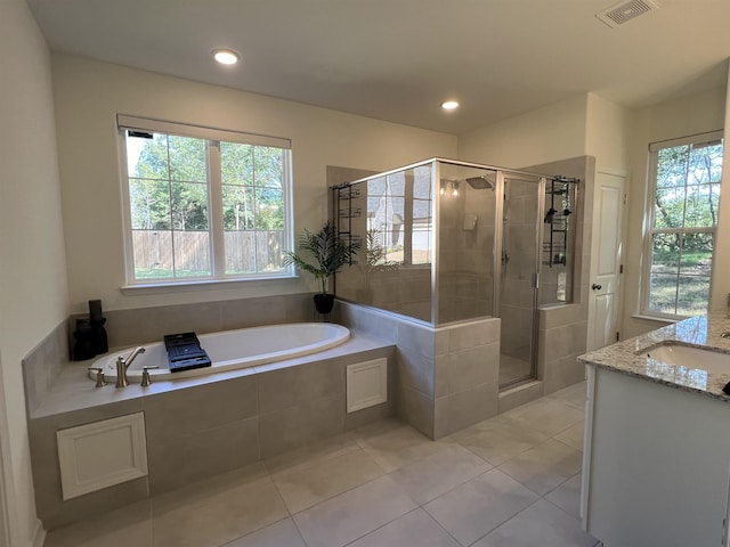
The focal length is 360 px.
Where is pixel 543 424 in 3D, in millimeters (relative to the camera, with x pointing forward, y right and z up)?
(2586, 1297, -1098)

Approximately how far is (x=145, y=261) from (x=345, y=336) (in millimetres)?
1692

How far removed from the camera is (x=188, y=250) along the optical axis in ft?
9.77

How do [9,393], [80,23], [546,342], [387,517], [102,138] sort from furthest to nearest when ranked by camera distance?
[546,342] → [102,138] → [80,23] → [387,517] → [9,393]

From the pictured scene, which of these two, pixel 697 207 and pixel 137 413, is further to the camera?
pixel 697 207

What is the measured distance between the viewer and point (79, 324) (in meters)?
2.45

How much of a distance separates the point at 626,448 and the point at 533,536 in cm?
62

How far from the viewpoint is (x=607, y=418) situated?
1403 mm

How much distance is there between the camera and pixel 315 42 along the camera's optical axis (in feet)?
7.53

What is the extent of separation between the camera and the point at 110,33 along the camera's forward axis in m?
2.17

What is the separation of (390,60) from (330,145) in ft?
3.63

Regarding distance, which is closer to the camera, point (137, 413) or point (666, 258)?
point (137, 413)

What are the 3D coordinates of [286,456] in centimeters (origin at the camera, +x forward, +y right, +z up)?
(221, -49, -114)

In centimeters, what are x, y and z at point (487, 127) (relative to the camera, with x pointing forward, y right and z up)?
(400, 138, 165)

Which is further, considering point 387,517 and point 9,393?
point 387,517

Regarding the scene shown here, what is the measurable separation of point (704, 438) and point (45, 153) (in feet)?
11.2

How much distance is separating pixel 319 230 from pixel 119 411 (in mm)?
2182

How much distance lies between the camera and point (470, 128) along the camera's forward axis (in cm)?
409

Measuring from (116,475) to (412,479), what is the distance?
154 centimetres

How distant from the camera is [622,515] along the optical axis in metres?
1.39

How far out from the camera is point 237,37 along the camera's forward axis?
7.27ft

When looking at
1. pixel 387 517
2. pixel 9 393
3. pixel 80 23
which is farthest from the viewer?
pixel 80 23

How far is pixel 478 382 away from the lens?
2.60 metres
